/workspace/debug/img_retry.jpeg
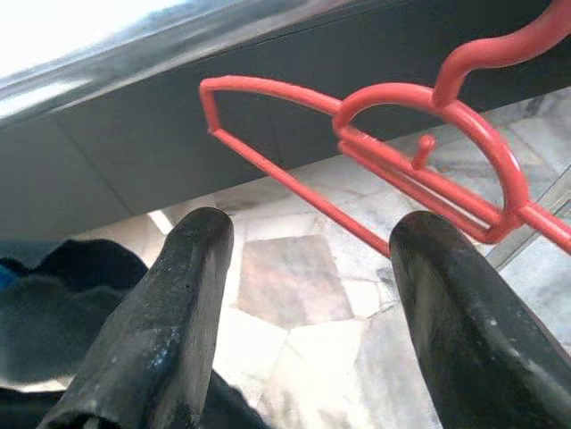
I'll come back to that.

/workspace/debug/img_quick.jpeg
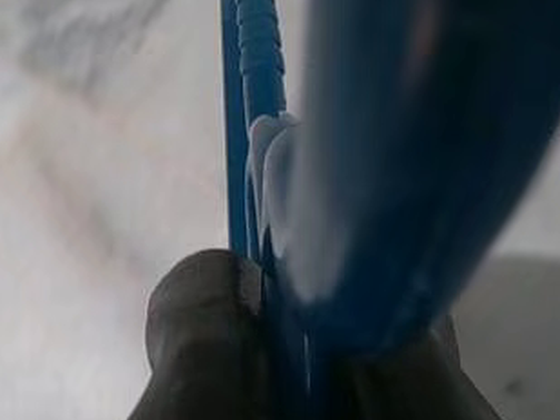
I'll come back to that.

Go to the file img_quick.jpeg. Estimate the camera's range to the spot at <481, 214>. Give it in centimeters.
It's about 7.6 cm away.
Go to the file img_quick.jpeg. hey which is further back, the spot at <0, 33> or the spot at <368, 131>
The spot at <0, 33> is more distant.
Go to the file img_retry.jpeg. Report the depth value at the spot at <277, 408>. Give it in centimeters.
Depth: 76.8 cm.
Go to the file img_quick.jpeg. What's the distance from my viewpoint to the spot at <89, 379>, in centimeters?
Estimated at 64.2 cm.
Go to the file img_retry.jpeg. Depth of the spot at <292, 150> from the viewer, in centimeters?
The camera is 80.5 cm from the spot at <292, 150>.
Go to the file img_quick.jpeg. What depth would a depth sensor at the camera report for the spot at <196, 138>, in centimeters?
I'd estimate 61.8 cm.
